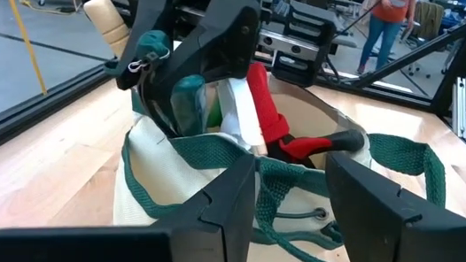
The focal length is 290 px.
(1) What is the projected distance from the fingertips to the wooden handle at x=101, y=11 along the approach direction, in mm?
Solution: 89 mm
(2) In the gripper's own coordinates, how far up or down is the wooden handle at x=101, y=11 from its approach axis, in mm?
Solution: 54 mm up
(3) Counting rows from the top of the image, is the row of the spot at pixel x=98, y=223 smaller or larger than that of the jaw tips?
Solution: Larger
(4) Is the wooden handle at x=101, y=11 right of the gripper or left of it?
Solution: Left
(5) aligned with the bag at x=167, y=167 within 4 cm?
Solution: Nope
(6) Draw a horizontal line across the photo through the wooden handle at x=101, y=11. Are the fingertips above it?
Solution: Nope
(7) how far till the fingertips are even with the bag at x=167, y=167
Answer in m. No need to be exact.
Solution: 0.06 m
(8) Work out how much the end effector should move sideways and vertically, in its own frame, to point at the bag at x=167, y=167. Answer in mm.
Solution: 68 mm left; 36 mm down
